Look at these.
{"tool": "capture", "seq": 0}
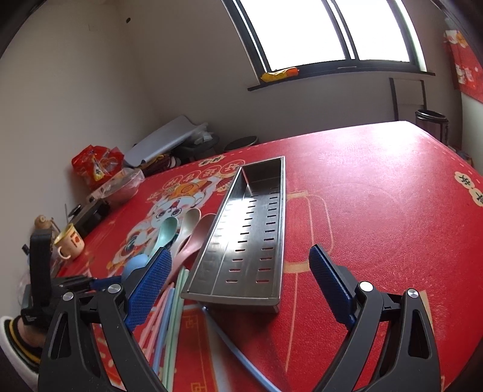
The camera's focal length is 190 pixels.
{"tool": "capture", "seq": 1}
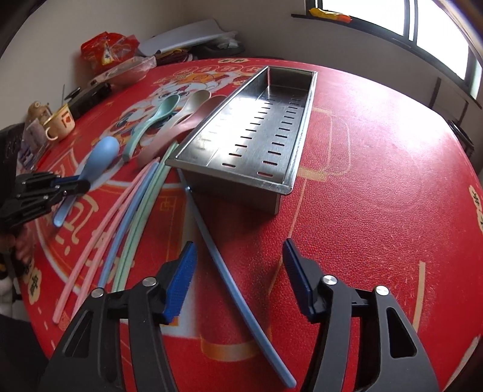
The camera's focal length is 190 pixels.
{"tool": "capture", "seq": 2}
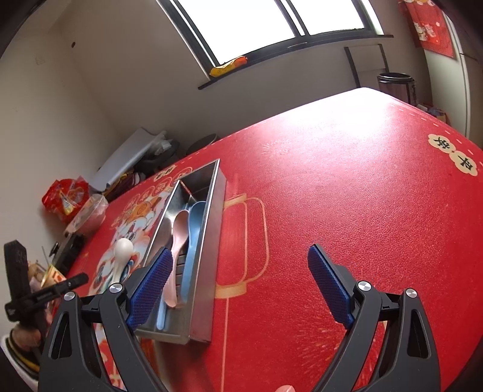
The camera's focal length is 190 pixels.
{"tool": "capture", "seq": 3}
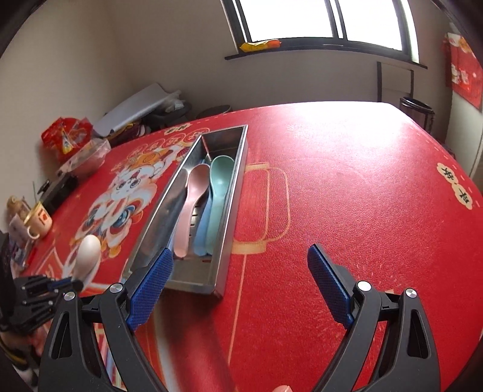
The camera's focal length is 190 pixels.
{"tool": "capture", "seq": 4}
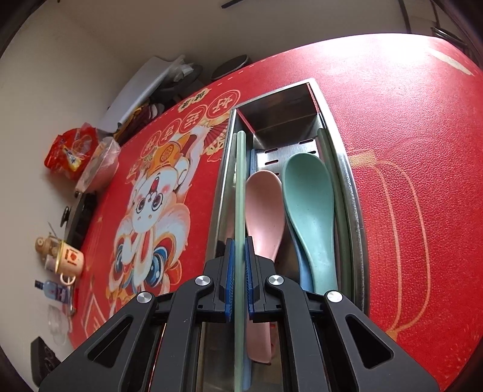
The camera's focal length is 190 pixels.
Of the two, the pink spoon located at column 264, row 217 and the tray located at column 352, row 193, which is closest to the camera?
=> tray
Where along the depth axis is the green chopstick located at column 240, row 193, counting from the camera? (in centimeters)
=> 12.4
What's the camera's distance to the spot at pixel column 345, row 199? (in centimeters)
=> 8.9
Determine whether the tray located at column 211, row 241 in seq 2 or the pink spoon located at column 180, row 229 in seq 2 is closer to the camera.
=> tray
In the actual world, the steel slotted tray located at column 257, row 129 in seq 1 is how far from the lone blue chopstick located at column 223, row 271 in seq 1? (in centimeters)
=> 16.5
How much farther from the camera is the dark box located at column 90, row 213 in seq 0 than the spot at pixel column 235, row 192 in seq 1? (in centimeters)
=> 40.9
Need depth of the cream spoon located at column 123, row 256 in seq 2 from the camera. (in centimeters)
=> 28.5
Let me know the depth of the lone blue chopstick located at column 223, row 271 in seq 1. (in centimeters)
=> 11.9
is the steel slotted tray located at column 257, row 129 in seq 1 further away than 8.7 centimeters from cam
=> yes
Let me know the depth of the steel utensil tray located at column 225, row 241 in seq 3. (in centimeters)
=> 15.8
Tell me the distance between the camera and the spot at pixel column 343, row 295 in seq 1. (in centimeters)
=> 6.2
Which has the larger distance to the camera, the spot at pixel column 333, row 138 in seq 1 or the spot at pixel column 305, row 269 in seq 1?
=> spot at pixel column 333, row 138 in seq 1
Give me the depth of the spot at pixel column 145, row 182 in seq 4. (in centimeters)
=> 31.9
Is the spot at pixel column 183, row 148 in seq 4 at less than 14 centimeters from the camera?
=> no
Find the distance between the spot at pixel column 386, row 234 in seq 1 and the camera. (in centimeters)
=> 12.1
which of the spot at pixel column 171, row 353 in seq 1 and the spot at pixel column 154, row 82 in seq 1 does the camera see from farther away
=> spot at pixel column 154, row 82 in seq 1
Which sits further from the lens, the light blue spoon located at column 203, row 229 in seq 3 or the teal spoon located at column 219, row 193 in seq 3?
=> teal spoon
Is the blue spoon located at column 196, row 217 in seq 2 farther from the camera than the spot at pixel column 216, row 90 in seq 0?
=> no
